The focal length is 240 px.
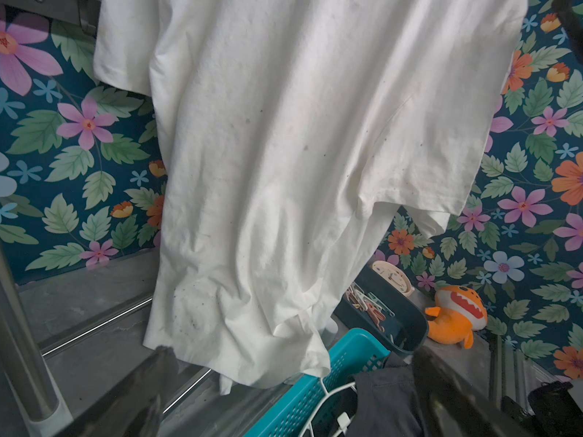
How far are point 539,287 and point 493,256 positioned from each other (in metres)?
0.12

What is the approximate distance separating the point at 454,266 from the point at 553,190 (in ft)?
0.96

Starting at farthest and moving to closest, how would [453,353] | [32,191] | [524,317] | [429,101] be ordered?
[524,317], [453,353], [32,191], [429,101]

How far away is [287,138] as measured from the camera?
32.6 cm

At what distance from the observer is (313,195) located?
1.221 ft

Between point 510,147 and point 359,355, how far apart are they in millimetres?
626

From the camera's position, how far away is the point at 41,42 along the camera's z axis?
0.31 metres

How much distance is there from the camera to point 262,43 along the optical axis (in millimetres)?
313

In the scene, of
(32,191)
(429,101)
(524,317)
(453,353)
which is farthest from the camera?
(524,317)

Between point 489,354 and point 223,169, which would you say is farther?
point 489,354

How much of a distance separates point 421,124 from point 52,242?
0.61 m

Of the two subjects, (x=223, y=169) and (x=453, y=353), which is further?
(x=453, y=353)

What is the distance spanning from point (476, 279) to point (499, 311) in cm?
10.0

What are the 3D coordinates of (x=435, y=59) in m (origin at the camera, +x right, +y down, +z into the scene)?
(0.178, -0.183, 0.296)

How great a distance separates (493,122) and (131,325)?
915mm

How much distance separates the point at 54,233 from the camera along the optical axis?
42.5 centimetres

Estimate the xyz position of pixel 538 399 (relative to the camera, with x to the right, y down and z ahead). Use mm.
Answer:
(416, 285, 397)

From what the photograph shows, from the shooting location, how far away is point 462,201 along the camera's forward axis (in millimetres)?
323

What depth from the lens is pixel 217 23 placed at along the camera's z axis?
0.984 ft

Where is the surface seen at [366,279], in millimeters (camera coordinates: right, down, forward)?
(204, 157, 666)

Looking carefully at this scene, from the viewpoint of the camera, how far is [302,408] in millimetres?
330

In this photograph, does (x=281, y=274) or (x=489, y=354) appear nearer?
(x=281, y=274)

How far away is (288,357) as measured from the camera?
39.2cm
